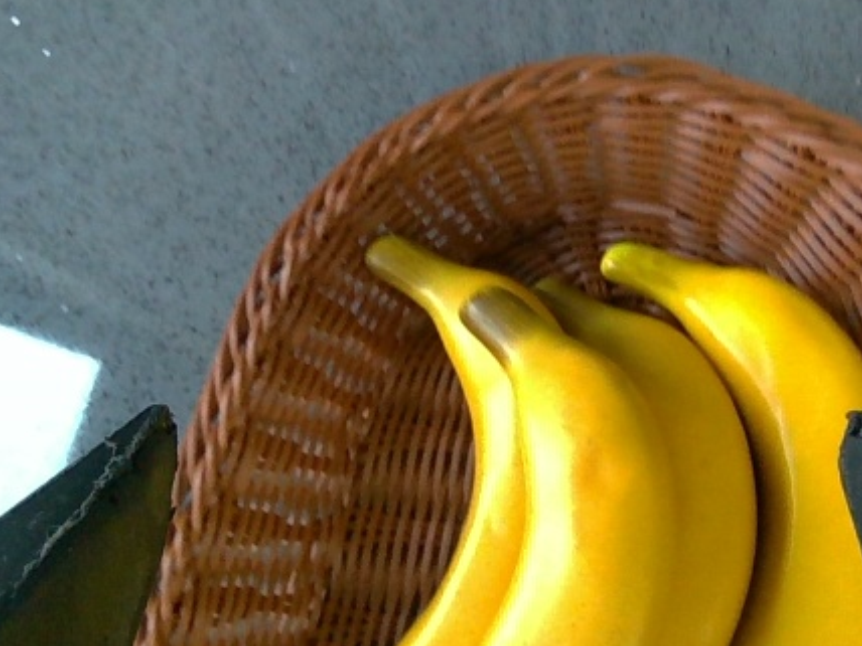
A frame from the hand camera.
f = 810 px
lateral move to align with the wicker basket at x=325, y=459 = left: 5.0 centimeters
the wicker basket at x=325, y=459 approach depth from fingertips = 13.2 centimeters
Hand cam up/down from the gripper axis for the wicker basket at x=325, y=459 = down
